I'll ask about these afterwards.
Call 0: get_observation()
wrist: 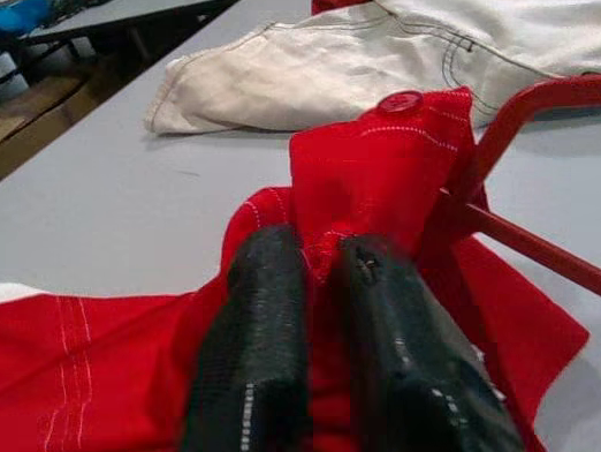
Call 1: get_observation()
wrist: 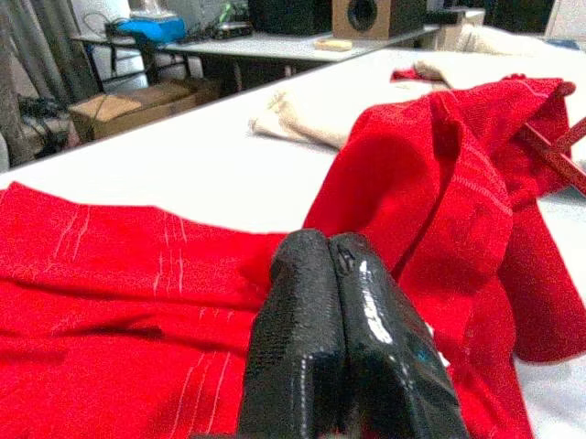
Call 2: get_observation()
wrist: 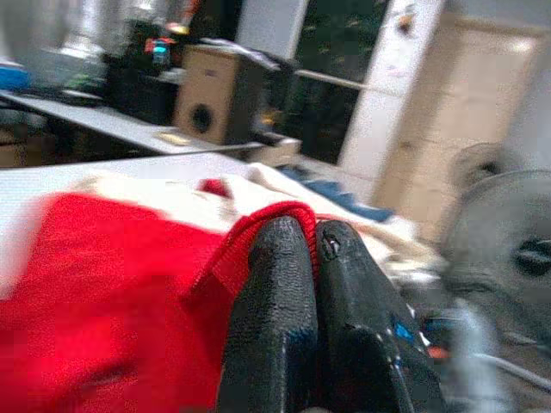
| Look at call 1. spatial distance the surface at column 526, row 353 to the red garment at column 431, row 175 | 11.6 centimetres |
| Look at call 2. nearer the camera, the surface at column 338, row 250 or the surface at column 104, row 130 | The surface at column 338, row 250 |
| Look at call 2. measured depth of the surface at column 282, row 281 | 6.4 centimetres |
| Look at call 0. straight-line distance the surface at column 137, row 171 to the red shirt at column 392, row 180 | 39.6 centimetres |
